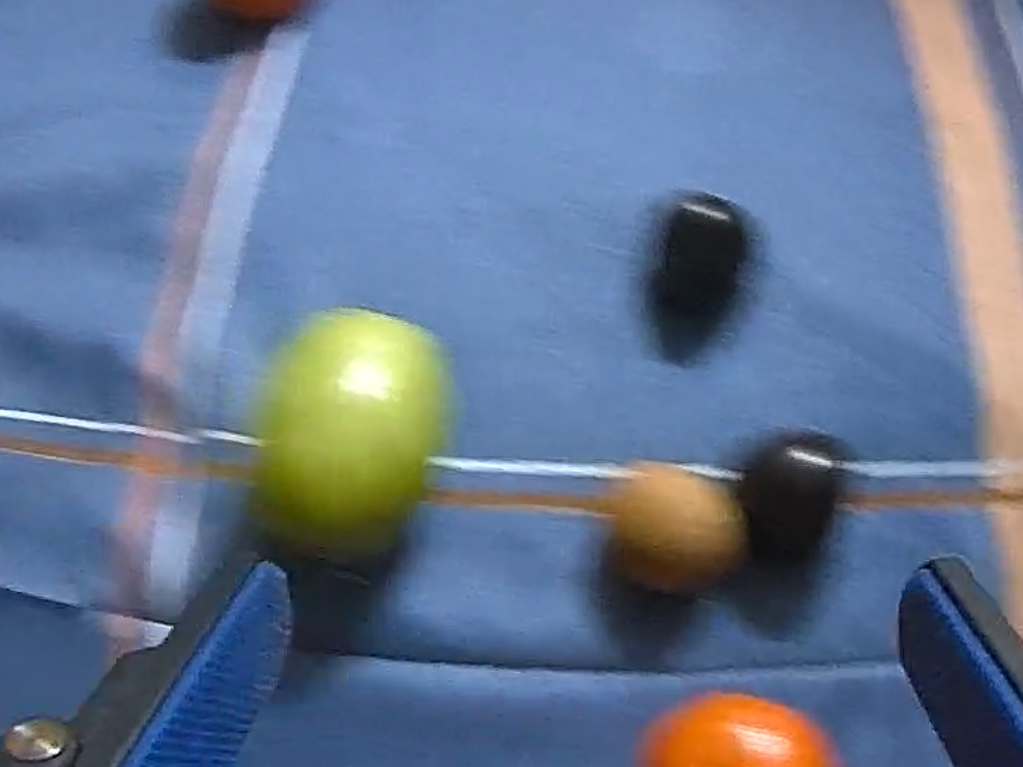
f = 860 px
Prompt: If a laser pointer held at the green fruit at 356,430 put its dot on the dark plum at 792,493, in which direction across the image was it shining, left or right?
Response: right

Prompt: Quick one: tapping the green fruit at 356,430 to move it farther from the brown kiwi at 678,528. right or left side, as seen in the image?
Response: right

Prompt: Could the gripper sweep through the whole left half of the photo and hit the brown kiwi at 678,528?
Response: no

